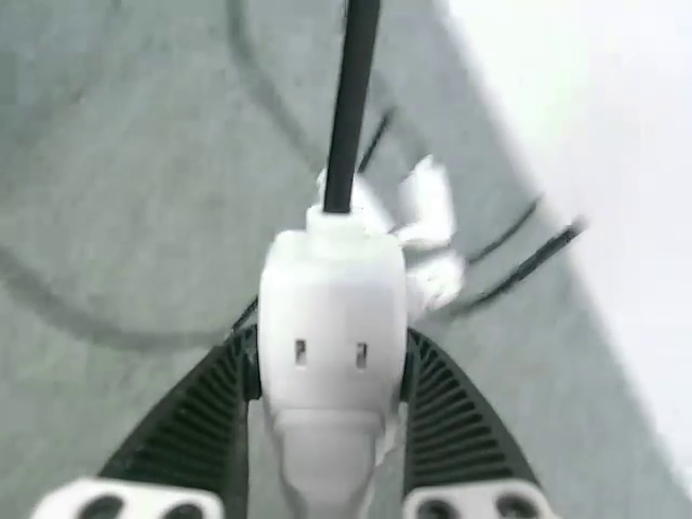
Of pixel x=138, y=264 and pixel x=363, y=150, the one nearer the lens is pixel x=138, y=264.
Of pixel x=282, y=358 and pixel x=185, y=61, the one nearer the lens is pixel x=282, y=358.
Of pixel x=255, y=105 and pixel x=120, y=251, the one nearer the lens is pixel x=120, y=251.
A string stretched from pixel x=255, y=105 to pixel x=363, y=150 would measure 3 inches.
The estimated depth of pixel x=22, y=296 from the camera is 9 inches.
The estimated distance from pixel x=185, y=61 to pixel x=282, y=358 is 9 inches.
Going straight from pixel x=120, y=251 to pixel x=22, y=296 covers 2 inches.
